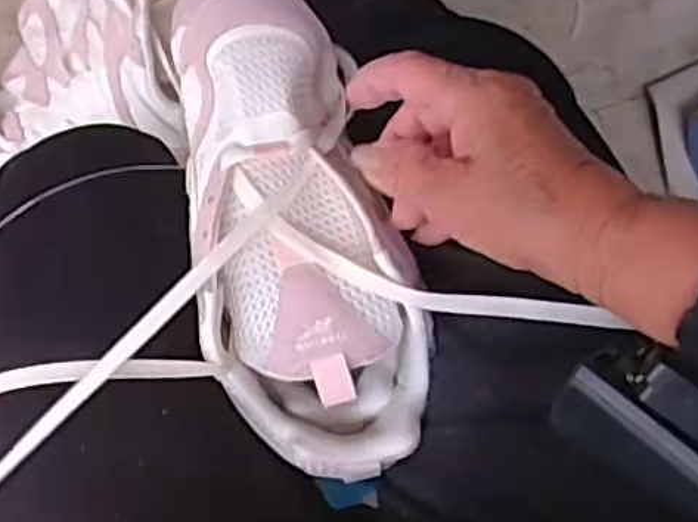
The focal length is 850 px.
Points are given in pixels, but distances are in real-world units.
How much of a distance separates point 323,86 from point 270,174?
67mm

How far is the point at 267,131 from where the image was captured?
0.376 meters

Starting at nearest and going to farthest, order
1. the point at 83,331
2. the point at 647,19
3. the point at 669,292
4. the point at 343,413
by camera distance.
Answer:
the point at 669,292 < the point at 83,331 < the point at 343,413 < the point at 647,19

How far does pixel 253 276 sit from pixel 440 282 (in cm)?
8.7

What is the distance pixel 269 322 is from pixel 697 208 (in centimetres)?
17.4

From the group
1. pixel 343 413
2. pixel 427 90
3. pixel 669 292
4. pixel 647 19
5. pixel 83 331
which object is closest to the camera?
pixel 669 292

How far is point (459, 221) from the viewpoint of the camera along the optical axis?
320 mm

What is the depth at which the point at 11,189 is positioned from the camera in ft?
1.331

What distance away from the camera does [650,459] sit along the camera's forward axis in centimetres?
29.3

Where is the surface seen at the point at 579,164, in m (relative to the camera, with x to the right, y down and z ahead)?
(0.082, -0.035, 0.307)

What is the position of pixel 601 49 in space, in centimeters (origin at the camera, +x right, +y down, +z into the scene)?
(23.2, -19.6, 79.2)

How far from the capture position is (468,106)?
0.316 m

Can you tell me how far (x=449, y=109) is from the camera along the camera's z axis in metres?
0.323

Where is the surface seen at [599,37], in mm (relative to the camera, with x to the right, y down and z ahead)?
(230, -206, 790)

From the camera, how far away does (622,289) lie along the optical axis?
29.5cm

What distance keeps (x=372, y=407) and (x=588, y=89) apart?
50.3 centimetres

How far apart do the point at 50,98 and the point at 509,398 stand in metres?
0.429

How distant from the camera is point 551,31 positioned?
78.7cm

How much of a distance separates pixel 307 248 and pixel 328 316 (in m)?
0.030

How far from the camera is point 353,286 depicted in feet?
1.206

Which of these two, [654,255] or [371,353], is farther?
[371,353]

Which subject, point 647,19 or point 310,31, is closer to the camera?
point 310,31

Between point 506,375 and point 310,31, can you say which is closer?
point 506,375
